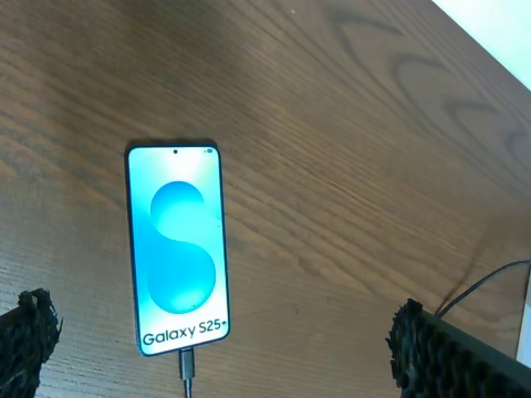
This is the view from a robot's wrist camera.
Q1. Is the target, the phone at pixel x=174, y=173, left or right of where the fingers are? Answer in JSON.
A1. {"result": "left"}

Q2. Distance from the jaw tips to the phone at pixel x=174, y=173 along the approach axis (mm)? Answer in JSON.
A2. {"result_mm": 183}

